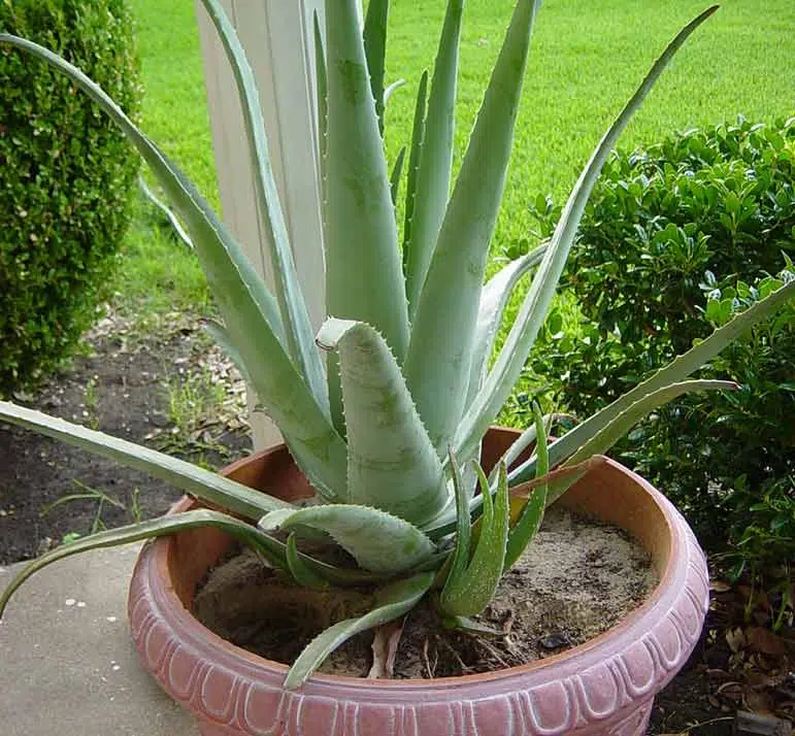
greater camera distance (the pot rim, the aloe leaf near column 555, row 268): the aloe leaf
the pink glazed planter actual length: 43.0 cm
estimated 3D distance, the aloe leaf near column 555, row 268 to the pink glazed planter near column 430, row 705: 42.0 cm
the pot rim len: 44.0 cm
